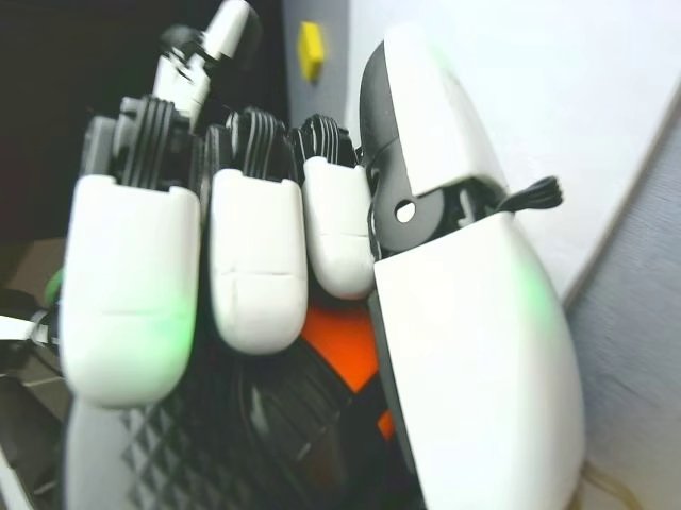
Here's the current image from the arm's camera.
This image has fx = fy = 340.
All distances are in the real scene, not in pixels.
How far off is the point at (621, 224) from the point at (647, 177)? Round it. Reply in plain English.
That's roughly 2 cm.
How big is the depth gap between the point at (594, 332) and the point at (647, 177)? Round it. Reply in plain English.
The point at (594, 332) is 3 cm farther back.
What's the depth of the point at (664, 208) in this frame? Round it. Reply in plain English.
11 cm, roughly.
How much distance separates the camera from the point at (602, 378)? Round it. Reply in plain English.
It's about 15 cm away.
